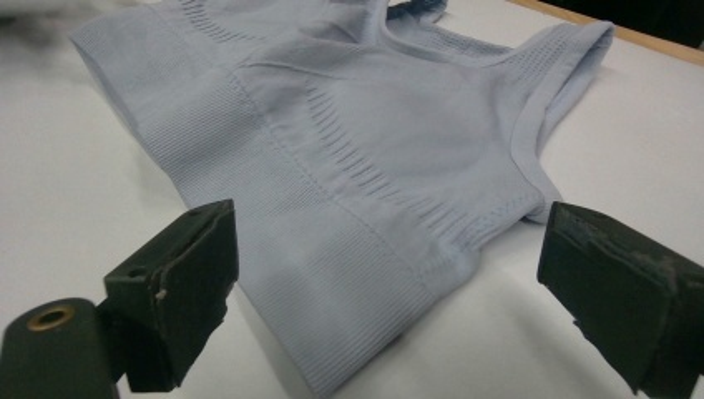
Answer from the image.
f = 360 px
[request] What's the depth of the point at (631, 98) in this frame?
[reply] 26.2 cm
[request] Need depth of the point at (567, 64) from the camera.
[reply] 26.6 cm
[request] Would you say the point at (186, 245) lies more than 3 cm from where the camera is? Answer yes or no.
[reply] yes
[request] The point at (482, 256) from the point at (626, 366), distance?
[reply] 9.0 cm
